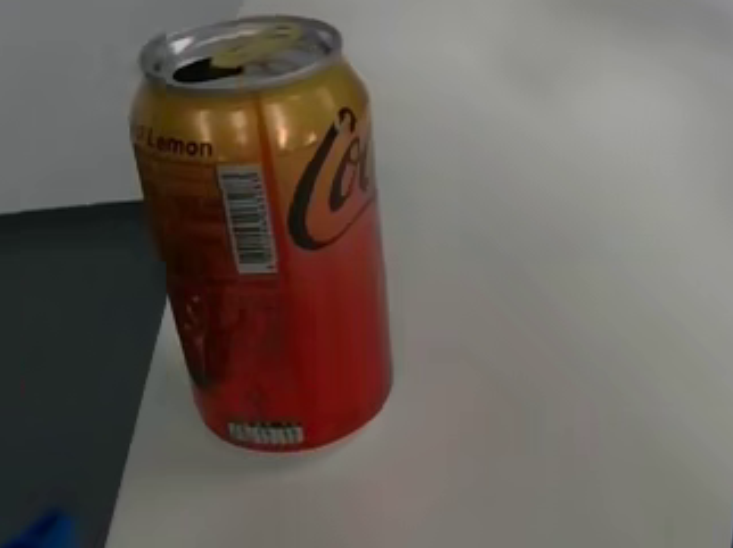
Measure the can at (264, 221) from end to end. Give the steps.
Actual size ~ 12.5 cm
Edge pixels: (236, 22), (297, 449)
Size in pixels = sqrt((297 - 236)**2 + (449 - 22)**2) = 431 px
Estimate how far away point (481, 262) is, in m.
0.363
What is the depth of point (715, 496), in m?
0.257
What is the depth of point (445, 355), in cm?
31.2
